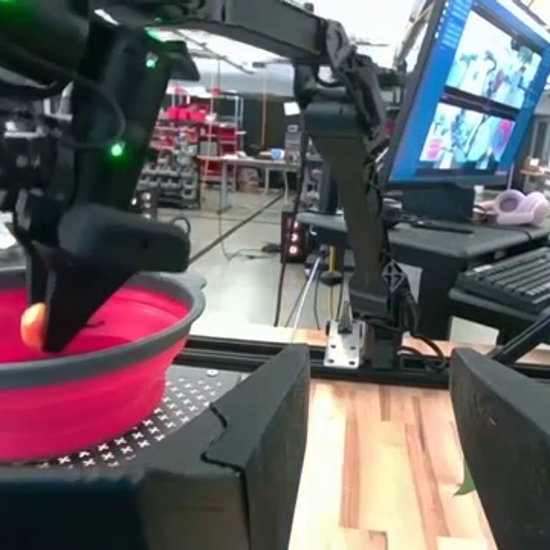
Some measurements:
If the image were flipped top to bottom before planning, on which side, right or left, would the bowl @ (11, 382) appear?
Left.
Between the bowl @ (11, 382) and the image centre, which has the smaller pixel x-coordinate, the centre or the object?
The object.
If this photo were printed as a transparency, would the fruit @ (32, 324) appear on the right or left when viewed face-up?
Left.
